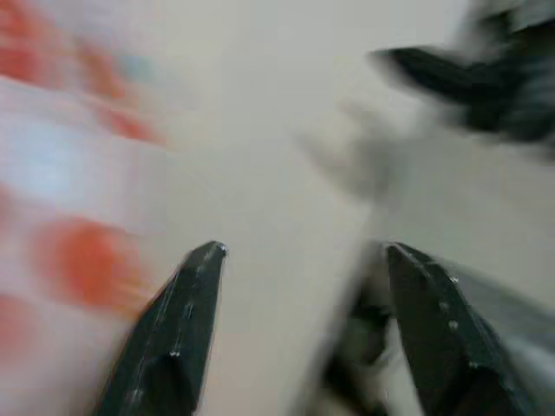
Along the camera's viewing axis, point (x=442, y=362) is 2.9 inches out.
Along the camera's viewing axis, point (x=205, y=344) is 3.4 inches out.
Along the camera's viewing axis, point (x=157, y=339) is 2.7 inches out.
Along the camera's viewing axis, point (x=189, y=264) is 3.5 inches out.
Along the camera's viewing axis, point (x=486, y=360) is 2.7 inches out.
